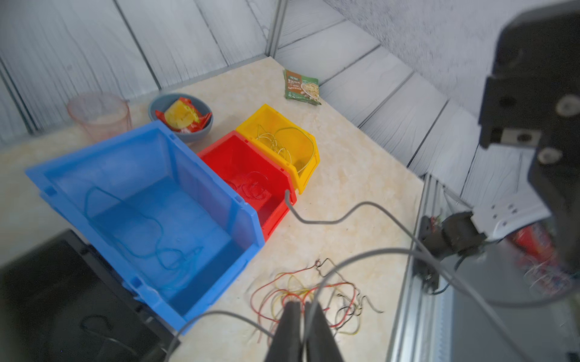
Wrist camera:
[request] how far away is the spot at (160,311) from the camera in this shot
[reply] The camera is 21 cm from the spot at (160,311).
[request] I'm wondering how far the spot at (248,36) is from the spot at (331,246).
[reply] About 64 cm.
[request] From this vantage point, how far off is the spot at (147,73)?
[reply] 44 cm from the camera.
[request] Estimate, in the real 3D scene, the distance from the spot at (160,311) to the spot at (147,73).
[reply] Looks like 47 cm.
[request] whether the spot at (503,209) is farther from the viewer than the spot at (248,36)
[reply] No
